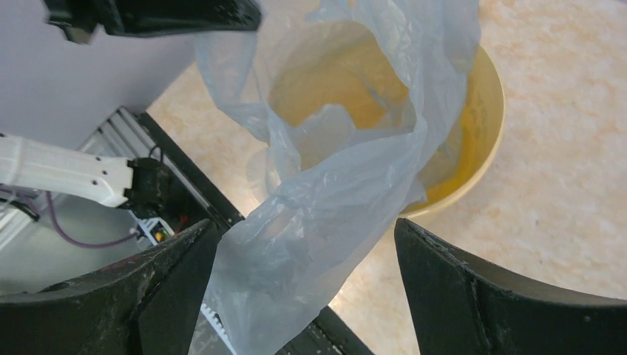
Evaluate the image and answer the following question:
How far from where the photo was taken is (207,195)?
61.7cm

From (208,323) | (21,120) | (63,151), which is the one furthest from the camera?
(21,120)

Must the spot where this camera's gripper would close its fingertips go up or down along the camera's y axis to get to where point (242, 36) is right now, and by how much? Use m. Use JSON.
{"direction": "up", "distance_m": 0.119}

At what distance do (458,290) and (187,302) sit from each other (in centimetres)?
8.8

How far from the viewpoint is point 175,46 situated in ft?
2.450

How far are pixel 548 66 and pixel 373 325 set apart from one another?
1.679 feet

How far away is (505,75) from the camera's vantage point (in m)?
0.544

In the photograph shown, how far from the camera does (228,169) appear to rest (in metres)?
0.621

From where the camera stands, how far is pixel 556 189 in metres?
0.472

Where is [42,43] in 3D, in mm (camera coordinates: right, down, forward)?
(-483, -243, 563)

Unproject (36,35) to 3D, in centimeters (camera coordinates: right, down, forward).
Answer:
(-48.3, -25.0, 55.1)

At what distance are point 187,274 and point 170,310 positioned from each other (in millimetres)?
15

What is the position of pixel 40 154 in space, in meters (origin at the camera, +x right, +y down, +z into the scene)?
(-0.340, -0.032, 0.392)

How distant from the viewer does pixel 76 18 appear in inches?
6.32

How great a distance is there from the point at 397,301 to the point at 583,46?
521mm

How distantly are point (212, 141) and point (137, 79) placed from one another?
10.40 inches

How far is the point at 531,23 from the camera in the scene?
560 mm

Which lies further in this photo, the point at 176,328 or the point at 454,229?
the point at 454,229

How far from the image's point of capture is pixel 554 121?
1.644 ft

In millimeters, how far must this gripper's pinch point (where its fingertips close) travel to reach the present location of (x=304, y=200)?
11

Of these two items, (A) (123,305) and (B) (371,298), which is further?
(B) (371,298)

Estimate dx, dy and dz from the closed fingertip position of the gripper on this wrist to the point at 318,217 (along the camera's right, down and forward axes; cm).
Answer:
(0.6, -0.2, 0.3)

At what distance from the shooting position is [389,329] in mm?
471

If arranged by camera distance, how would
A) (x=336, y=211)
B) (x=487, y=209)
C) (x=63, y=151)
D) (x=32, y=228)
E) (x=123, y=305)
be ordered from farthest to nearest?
(x=32, y=228) → (x=487, y=209) → (x=63, y=151) → (x=336, y=211) → (x=123, y=305)

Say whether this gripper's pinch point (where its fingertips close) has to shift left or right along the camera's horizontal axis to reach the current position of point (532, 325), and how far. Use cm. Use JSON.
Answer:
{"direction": "right", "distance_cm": 4.4}

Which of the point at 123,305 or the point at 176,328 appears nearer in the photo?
the point at 123,305

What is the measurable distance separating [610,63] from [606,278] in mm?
339
